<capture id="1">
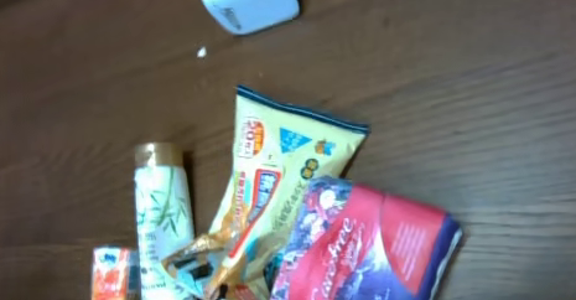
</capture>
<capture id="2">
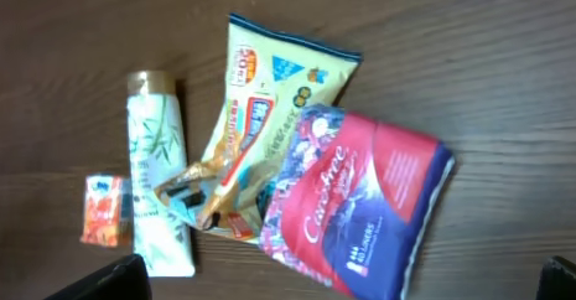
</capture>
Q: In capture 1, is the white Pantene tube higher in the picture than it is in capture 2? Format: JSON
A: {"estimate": "no"}
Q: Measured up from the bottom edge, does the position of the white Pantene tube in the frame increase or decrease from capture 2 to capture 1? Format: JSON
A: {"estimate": "decrease"}
